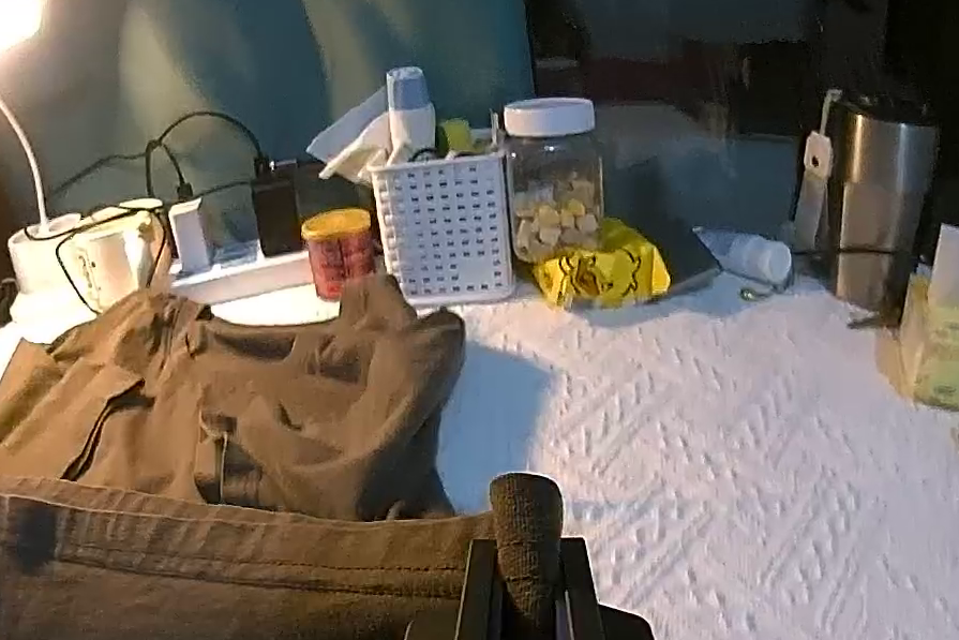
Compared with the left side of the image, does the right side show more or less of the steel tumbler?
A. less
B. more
B.
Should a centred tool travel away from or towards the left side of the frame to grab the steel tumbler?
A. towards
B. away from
B.
